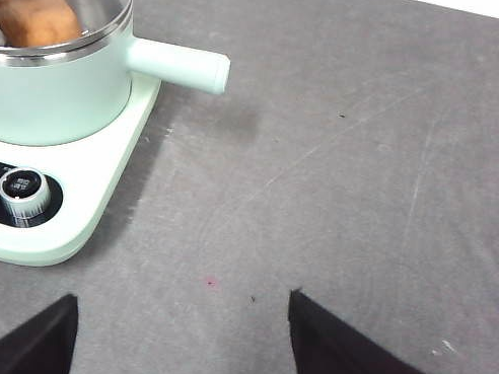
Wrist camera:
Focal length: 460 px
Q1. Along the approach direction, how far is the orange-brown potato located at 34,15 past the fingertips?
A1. 26.6 cm.

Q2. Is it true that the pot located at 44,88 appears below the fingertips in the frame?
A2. No.

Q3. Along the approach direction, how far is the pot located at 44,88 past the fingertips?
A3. 23.0 cm.

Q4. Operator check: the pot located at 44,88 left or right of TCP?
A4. Pretty sure it's left.

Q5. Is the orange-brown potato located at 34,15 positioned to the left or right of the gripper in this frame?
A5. Confirmed: left.

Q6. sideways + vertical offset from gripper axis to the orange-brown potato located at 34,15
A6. Go 11.1 cm left and 7.5 cm up.

